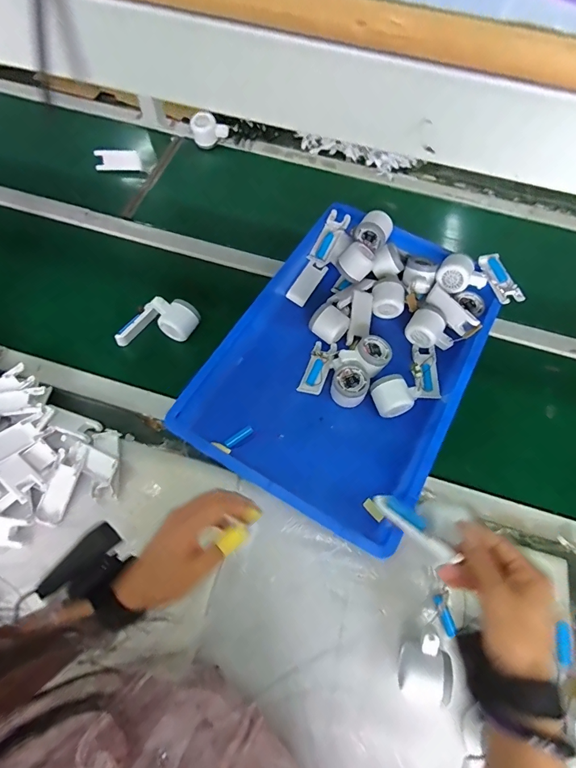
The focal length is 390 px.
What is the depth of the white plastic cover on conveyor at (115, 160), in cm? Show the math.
Edges: (95, 166), (142, 166)
True size ≈ 10.8 cm
Size in pixels = 142 − 95 = 47 px
Distance = focal length × true size / size in pixels = 390 × 10.8 / 47 = 89.6 cm
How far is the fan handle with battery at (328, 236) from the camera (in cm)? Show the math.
Edges: (347, 213), (320, 268)
True size ≈ 11.8 cm
Size in pixels = √((347 − 320)² + (268 − 213)²) = 61 px
Distance = focal length × true size / size in pixels = 390 × 11.8 / 61 = 75.4 cm
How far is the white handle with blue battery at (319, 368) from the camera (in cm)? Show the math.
Edges: (333, 343), (312, 395)
True size ≈ 9.6 cm
Size in pixels = √((333 − 312)² + (395 − 343)²) = 56 px
Distance = focal length × true size / size in pixels = 390 × 9.6 / 56 = 66.9 cm
